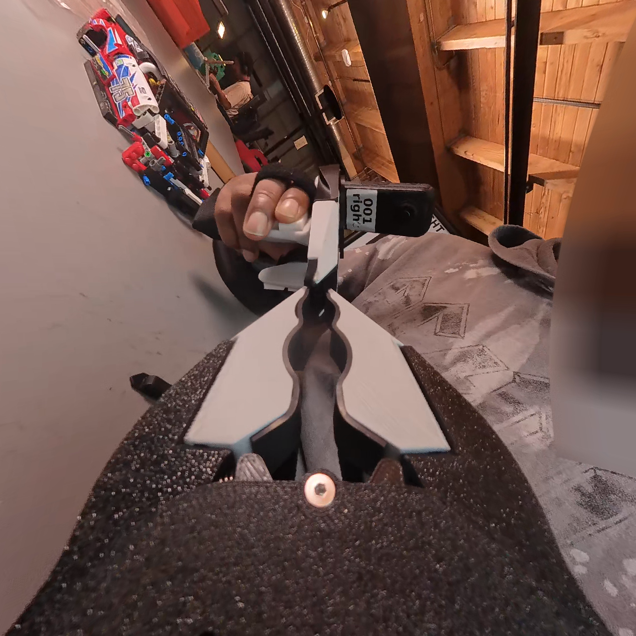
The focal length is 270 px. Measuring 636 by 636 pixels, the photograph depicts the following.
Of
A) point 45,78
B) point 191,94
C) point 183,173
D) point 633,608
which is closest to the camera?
point 633,608

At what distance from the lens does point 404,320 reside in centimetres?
31.5

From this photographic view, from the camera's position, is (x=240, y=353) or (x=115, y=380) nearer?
(x=240, y=353)

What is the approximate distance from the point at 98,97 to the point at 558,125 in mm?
4004

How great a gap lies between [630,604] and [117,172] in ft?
1.543

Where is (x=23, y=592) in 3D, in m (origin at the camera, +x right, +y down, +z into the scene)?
(-0.082, 0.076, 0.074)

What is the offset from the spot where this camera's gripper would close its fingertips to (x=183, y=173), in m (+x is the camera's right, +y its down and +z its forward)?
(-0.152, -0.149, 0.149)

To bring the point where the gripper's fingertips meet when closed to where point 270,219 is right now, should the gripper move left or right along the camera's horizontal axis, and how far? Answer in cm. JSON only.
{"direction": "left", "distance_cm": 3.0}

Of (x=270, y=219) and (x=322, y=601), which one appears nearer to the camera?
(x=322, y=601)

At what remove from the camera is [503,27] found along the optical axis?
2485 millimetres

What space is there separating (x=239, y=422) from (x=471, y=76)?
473.7cm

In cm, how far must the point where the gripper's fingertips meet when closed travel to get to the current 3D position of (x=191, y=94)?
93.5

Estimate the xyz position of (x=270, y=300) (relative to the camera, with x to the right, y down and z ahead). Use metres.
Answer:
(-0.064, -0.023, 0.364)

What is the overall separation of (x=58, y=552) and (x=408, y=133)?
16.674 feet

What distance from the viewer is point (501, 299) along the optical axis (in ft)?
0.898

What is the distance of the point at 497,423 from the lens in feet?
0.698

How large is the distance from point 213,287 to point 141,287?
9.8 centimetres

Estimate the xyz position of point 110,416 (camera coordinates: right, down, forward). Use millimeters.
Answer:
(-93, 44, 119)

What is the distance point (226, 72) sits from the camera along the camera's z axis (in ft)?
11.150

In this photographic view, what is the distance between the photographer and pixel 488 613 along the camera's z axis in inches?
1.50

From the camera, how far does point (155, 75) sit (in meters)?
0.343

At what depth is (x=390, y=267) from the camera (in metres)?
0.383

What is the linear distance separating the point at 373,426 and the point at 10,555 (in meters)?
0.109

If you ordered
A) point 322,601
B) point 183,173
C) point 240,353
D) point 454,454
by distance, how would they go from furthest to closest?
point 183,173 > point 240,353 > point 454,454 > point 322,601

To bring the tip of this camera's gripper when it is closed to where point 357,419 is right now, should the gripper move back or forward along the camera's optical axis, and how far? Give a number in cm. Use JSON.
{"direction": "back", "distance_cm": 8.3}

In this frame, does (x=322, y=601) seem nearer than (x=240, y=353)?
Yes

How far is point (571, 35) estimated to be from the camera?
2058mm
